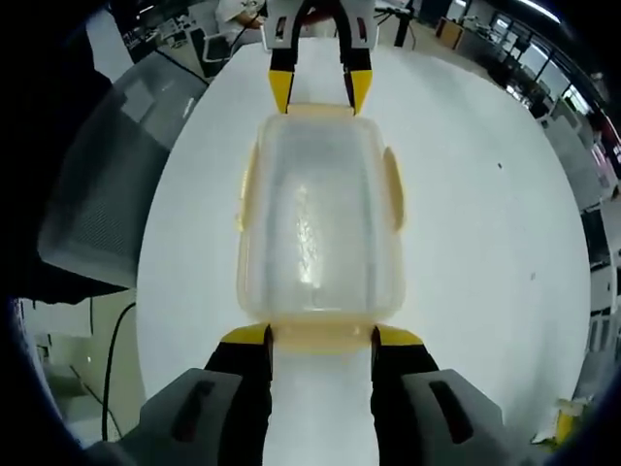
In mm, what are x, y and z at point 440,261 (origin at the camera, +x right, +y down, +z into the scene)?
(140, 29, 207)

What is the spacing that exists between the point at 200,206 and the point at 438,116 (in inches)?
16.40

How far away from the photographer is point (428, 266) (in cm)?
20.6

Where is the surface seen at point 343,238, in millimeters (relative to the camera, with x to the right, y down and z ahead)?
(25, 2, 199)

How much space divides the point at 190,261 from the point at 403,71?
0.565m

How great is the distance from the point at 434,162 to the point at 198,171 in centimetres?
33.6

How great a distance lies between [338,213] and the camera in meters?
0.211

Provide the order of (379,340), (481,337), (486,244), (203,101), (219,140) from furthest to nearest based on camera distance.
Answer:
1. (203,101)
2. (219,140)
3. (486,244)
4. (481,337)
5. (379,340)

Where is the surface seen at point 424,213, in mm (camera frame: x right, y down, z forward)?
(128, -28, 225)

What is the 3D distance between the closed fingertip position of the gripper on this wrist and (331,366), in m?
0.088

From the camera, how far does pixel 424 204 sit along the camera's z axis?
229mm

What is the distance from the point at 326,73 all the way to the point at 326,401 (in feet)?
1.712

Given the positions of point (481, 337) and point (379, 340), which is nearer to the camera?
point (379, 340)

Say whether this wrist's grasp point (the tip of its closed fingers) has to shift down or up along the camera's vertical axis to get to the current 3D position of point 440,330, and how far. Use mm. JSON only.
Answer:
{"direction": "down", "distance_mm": 50}

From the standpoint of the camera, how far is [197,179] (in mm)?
241

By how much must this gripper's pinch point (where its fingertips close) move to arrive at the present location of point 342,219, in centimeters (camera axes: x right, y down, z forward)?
(1.3, -7.2, 8.0)

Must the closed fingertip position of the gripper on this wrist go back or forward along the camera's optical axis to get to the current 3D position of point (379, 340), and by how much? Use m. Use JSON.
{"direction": "back", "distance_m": 0.038}

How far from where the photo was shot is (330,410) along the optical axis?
159mm

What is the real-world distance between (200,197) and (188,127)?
17.1 centimetres

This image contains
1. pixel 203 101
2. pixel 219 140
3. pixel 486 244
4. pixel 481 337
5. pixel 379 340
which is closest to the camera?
pixel 379 340

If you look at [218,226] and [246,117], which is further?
[246,117]

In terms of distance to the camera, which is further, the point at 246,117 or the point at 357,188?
the point at 246,117

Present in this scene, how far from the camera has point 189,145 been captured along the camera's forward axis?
26.3 centimetres

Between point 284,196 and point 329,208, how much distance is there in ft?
0.164

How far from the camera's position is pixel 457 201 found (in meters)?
0.232

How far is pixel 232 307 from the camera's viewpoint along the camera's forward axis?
193mm

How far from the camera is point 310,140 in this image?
25.4 centimetres
